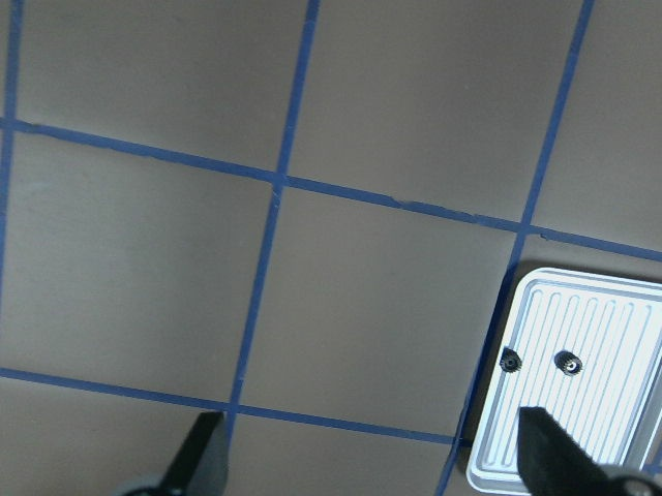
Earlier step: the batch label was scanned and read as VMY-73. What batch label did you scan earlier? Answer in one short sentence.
The batch label was VMY-73.

What's the camera's distance to the spot at (16, 413)?
Around 48.3cm.

Give the depth of the spot at (504, 148) relative to the camera.
Around 44.7cm.

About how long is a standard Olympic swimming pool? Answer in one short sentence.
An Olympic swimming pool is 50 metres long.

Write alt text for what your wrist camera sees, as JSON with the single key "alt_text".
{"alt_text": "A tiled surface with blue grid lines, and a white ribbed tray at the lower right holding two small dark round parts."}

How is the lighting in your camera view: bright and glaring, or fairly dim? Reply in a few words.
Fairly dim.

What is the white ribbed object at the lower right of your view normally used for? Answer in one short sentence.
It is normally used to hold or carry small items.

Not the pixel distance, the real one: how far is the spot at (16, 413) from the tray near (621, 433)?
Around 63.9cm.

